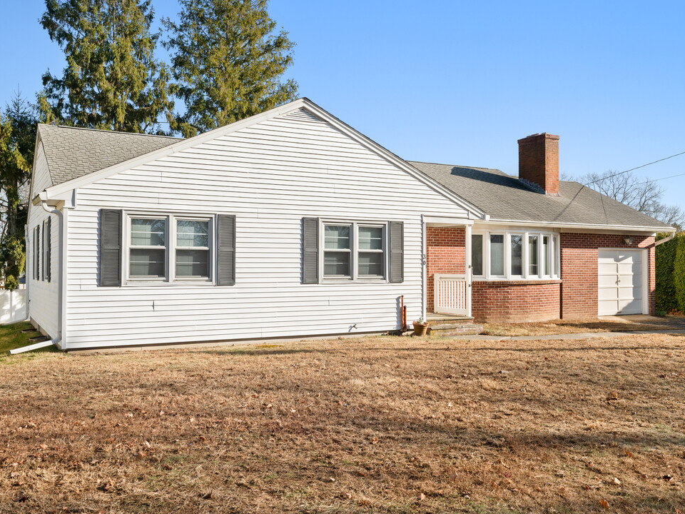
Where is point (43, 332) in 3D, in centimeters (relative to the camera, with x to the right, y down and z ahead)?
(-689, 173, 1242)

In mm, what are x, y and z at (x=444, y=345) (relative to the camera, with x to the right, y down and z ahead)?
(2110, 1831, 11437)

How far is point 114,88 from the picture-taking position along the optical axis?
24.7 m

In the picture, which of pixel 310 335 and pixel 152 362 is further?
pixel 310 335

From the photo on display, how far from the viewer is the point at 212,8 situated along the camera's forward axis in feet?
92.5

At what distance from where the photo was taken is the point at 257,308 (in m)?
11.3

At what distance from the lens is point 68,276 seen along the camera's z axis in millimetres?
9650

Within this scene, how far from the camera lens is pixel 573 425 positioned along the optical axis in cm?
579

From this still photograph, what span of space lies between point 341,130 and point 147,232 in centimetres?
483

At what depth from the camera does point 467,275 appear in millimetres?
13794

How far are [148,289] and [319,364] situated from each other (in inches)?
148

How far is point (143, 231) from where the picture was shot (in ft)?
33.9

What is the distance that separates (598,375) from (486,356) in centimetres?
204

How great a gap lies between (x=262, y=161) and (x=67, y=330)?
498 centimetres

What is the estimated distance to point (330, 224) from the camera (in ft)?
39.8

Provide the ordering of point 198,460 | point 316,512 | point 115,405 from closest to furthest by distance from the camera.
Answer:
1. point 316,512
2. point 198,460
3. point 115,405

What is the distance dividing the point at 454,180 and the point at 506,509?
1538cm

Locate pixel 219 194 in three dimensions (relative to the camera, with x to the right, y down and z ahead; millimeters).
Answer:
(-2484, -1260, 10983)

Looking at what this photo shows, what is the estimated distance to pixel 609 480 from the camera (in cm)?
433

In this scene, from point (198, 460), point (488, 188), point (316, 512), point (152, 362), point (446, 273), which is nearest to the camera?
point (316, 512)

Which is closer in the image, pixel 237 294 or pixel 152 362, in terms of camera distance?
pixel 152 362

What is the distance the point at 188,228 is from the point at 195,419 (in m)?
5.62

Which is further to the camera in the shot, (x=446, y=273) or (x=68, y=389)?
(x=446, y=273)
